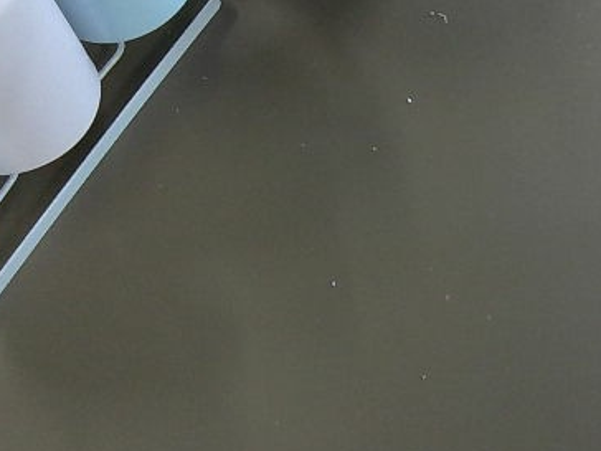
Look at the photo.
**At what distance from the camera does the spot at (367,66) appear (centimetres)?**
Depth: 43 centimeters.

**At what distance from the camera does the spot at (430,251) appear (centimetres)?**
Depth: 40 centimeters.

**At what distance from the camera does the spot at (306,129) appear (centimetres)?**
Depth: 42 centimeters.

